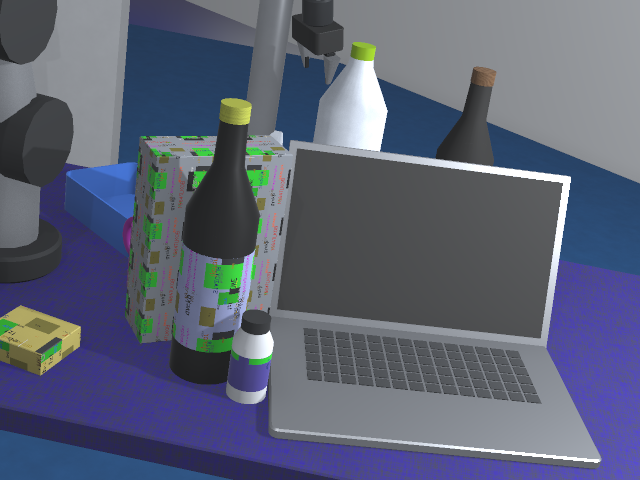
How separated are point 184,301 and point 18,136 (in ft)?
0.917

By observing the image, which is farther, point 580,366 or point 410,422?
point 580,366

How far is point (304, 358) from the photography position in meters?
1.108

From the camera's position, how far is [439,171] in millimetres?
1190

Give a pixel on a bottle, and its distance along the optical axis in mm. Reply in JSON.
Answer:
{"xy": [216, 256], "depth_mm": 989}

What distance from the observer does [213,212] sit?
97.5cm

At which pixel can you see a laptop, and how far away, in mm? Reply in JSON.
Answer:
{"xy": [420, 309], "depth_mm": 1202}

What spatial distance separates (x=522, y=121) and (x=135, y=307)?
396.0cm

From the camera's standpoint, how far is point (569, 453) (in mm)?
1018

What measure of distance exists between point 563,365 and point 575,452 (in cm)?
20.3

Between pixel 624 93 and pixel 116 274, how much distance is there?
3632 millimetres

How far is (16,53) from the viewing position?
1044 mm

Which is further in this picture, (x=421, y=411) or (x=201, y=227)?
(x=421, y=411)

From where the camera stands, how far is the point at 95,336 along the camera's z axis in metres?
1.105

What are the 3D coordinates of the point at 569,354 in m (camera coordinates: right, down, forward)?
(0.313, 0.144, 1.238)

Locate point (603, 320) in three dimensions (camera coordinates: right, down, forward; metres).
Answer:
(0.385, 0.109, 1.342)

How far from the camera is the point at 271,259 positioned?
3.716 ft

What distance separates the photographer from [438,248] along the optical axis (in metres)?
1.197
